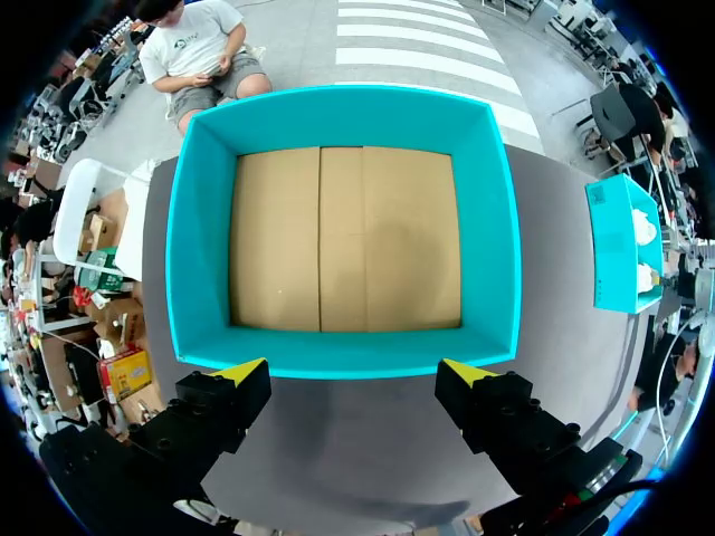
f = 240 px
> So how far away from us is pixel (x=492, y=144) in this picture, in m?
Maybe 0.210 metres.
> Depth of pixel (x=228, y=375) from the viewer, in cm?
Around 8.1 centimetres.
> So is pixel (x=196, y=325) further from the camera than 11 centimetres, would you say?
Yes.
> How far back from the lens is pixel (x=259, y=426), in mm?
Roughly 338 millimetres.
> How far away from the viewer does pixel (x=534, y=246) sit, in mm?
Roughly 341 millimetres.
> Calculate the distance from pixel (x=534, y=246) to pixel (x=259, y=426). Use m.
My estimate is 0.600 metres.
